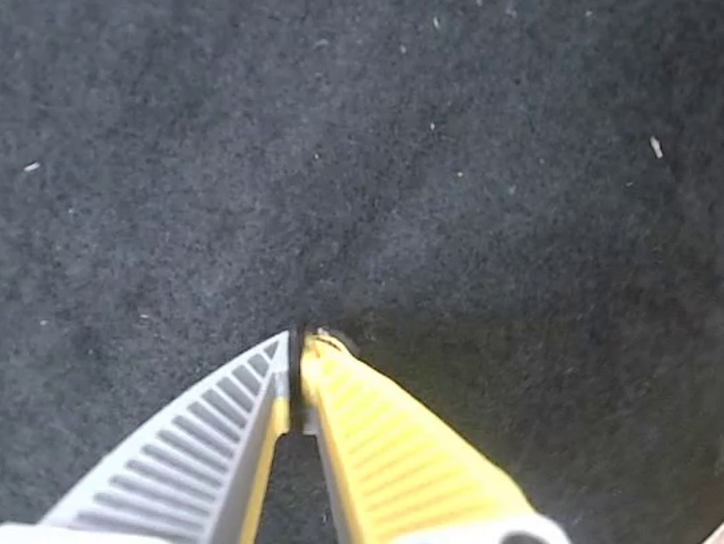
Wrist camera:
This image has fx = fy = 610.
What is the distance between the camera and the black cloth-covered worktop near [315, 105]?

roughly 11.4 centimetres

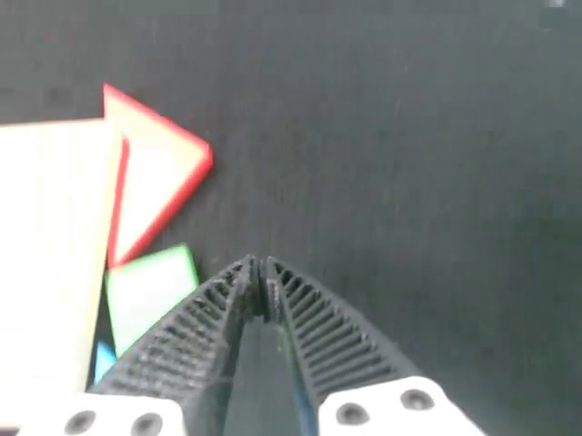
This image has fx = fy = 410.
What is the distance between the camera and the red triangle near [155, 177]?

roughly 19.4 centimetres

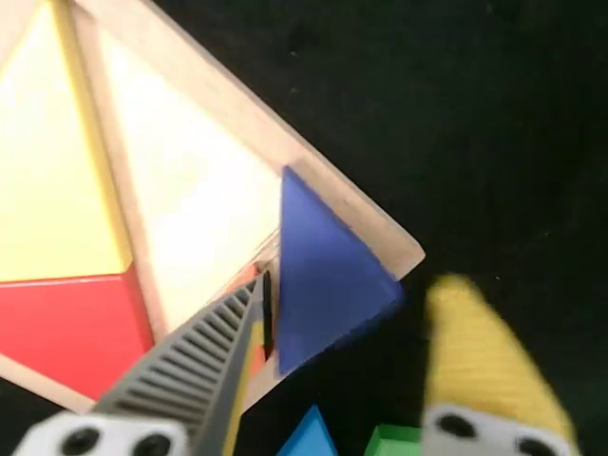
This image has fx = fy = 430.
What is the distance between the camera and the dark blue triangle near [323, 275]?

roughly 11.5 centimetres

